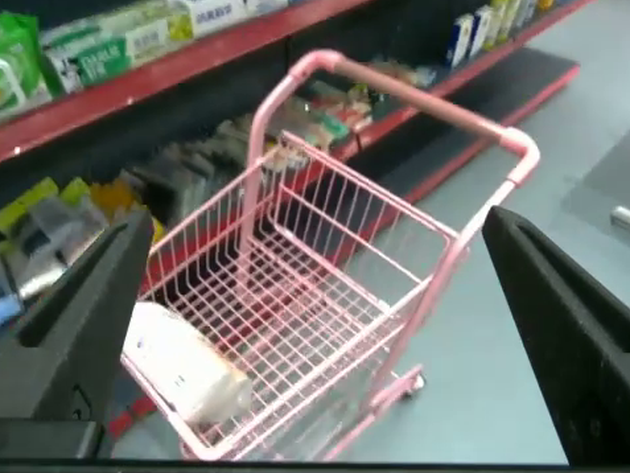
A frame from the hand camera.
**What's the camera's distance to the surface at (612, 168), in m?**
2.04 meters

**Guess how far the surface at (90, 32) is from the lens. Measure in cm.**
61 centimeters

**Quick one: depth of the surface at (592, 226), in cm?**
184 centimeters

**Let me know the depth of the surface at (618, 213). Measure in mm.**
1835 millimeters

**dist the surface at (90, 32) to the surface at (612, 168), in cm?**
219 centimeters

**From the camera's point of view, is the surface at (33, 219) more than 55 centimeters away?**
yes

